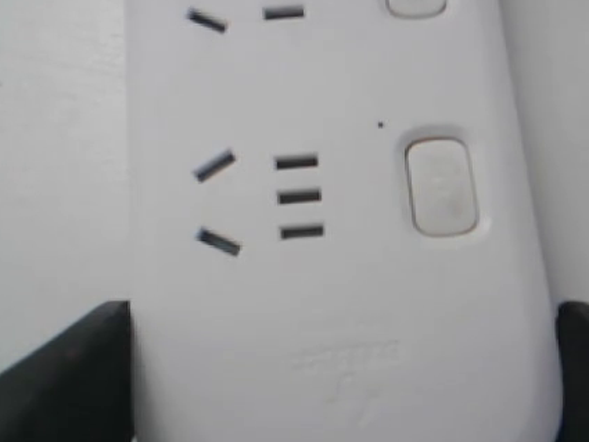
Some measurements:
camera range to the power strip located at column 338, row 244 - 109 mm
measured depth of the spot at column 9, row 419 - 82 mm
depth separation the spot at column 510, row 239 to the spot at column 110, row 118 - 47 mm
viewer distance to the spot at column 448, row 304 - 107 mm
